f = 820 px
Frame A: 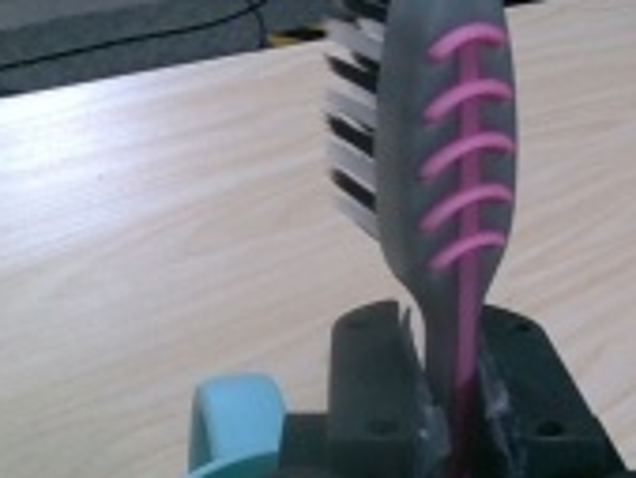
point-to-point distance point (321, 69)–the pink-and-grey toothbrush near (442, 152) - 35 centimeters
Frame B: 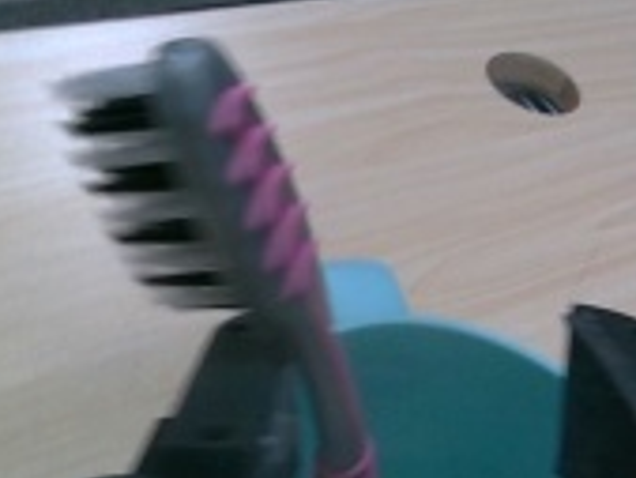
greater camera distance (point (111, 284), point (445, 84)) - Point (445, 84)
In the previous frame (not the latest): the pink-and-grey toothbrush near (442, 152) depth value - 8 centimeters
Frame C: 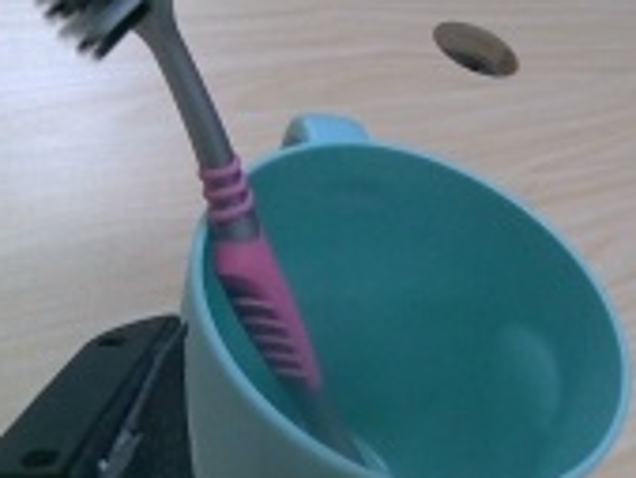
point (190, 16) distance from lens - 39 centimeters
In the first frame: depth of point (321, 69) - 43 centimeters
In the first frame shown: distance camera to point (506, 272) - 35 centimeters
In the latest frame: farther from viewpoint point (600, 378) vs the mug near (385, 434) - The mug near (385, 434)
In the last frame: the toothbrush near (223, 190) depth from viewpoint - 14 centimeters
